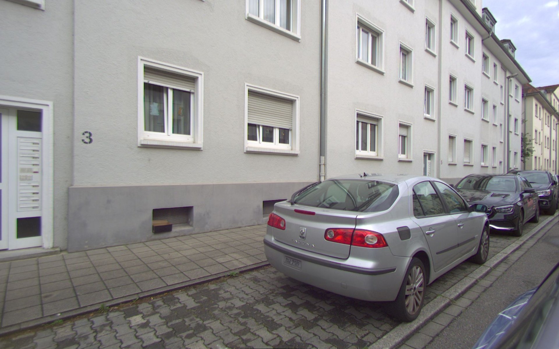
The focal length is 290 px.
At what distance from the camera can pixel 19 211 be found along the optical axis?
453 centimetres

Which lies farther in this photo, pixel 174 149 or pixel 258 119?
pixel 258 119

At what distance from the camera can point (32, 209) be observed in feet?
15.3

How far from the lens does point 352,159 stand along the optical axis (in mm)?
9457

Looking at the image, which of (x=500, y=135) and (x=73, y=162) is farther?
(x=500, y=135)

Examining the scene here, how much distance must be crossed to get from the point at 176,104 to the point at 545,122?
1972 inches

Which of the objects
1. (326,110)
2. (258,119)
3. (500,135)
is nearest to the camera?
(258,119)

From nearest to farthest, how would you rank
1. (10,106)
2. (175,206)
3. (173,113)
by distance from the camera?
1. (10,106)
2. (175,206)
3. (173,113)

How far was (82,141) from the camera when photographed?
15.7 feet

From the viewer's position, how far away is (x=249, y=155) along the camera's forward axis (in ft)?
23.0

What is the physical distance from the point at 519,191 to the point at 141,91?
9110mm

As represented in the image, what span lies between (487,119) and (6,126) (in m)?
24.6

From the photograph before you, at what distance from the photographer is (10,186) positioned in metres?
4.45

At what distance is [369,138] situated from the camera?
1044 centimetres

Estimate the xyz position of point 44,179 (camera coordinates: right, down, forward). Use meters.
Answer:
(-3.66, 0.12, 4.57)

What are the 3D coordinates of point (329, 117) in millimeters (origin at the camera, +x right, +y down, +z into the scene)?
(1605, -1534, 8630)

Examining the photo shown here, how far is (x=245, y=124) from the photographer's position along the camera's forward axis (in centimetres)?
692

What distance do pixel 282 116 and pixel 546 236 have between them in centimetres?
683

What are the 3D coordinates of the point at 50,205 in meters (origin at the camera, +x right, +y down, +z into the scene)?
(-3.60, 0.53, 4.61)

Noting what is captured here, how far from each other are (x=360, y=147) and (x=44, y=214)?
875 centimetres

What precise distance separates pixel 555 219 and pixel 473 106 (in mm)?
10519

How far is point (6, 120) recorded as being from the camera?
4440mm
